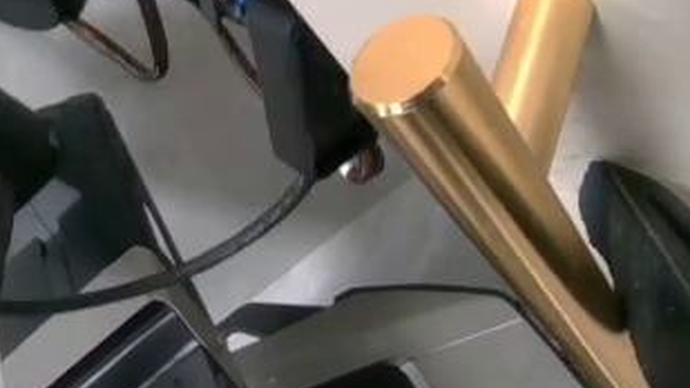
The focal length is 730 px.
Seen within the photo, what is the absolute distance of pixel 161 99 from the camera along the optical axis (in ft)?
2.50

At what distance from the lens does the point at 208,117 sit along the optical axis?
2.591 ft

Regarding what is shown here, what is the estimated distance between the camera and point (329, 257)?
96.7 centimetres

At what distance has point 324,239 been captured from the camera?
3.150ft

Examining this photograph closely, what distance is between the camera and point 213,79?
0.76 metres

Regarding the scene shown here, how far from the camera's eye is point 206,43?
0.74 metres

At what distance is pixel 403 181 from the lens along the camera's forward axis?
3.142 feet
